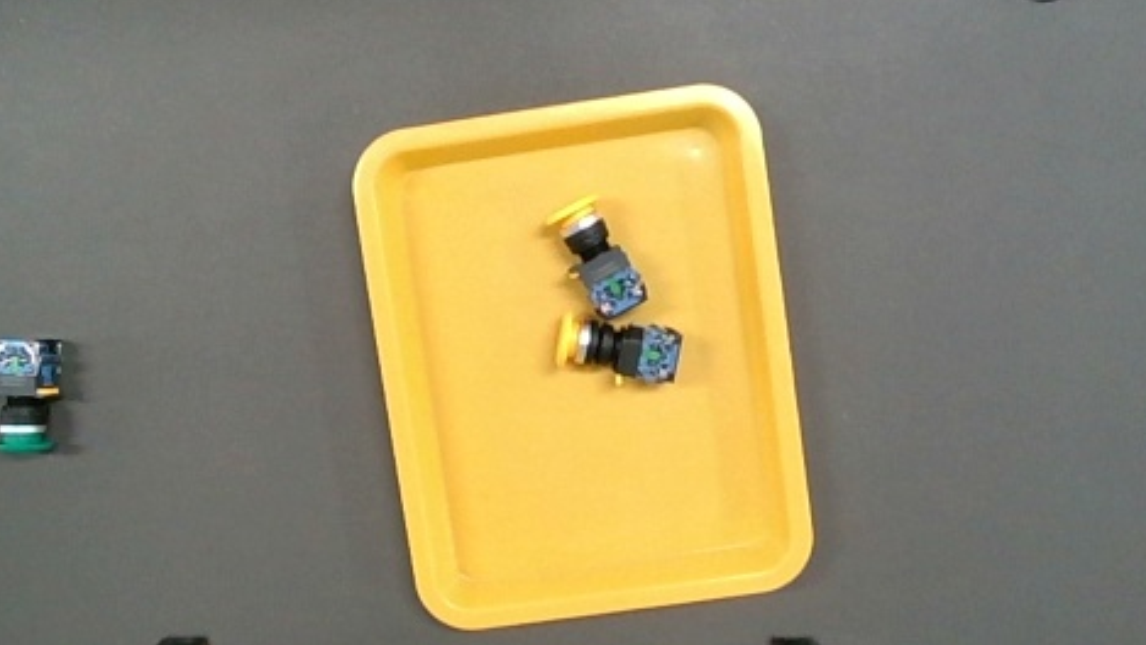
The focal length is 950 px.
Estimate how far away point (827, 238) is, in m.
0.632
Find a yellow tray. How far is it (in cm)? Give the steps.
Position in the image: (563, 492)
Opposite edges: (549, 109), (621, 609)
Span in the image = sqrt((621 - 549)^2 + (609 - 109)^2) = 505 px
Physical span: about 33.8 cm
Depth = focal length * physical span / span in the image = 950 * 33.8 / 505 = 63.6 cm
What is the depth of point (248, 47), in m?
0.638
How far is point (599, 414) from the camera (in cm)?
64.8
